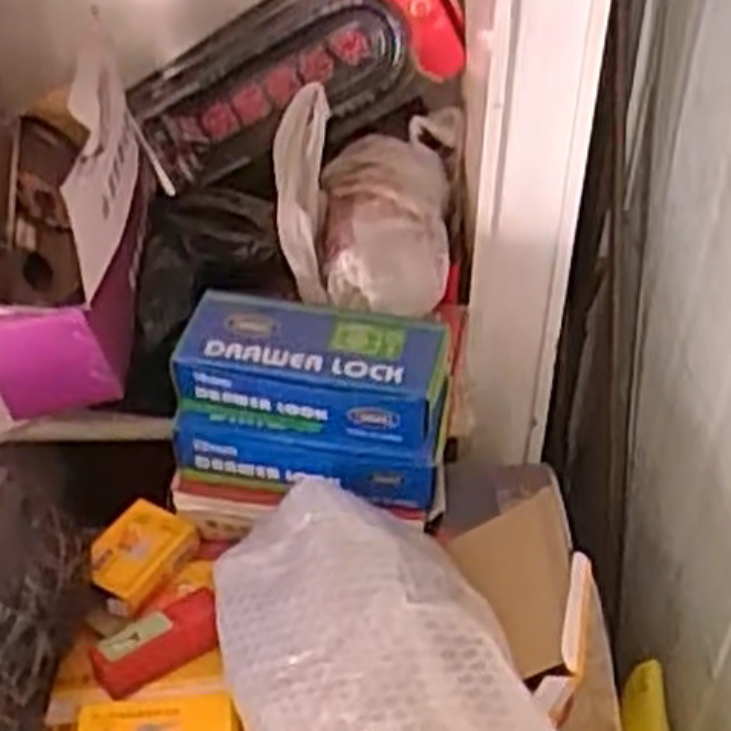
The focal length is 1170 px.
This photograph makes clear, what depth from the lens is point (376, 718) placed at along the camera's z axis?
57.6cm

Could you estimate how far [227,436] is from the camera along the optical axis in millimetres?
744

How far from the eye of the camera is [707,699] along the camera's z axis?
803 millimetres

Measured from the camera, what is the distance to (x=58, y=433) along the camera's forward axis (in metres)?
0.834

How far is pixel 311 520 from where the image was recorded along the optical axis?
68.2 cm

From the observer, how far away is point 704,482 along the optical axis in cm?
82.2

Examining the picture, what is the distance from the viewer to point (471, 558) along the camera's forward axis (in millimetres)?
763

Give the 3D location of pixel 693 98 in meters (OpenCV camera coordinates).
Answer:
(0.220, -0.179, 0.813)

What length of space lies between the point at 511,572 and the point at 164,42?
0.539 m

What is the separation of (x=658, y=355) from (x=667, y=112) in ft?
0.581

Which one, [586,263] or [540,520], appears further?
[586,263]

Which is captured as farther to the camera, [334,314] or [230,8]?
[230,8]

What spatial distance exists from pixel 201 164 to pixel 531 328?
0.294 metres

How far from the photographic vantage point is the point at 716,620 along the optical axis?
2.662 feet

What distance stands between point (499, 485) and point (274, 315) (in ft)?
0.692

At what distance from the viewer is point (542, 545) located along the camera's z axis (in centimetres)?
74.8

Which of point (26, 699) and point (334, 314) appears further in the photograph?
point (334, 314)

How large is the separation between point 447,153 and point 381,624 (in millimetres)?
390

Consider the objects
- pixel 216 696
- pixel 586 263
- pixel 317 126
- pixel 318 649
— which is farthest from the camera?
pixel 586 263

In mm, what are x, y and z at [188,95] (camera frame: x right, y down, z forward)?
(-136, -206, 909)

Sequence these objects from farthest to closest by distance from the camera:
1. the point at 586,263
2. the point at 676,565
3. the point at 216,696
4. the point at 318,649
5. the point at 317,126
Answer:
the point at 586,263, the point at 676,565, the point at 317,126, the point at 216,696, the point at 318,649

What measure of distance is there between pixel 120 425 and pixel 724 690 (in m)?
0.452

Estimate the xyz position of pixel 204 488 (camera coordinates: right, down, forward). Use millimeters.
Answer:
(-106, 81, 765)
